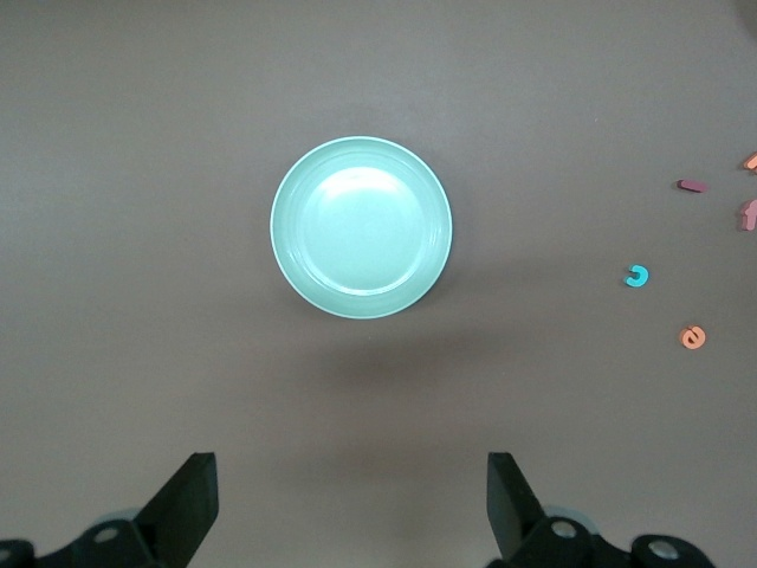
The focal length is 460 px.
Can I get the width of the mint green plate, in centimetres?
19.5 cm
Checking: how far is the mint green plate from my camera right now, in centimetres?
51.1 cm
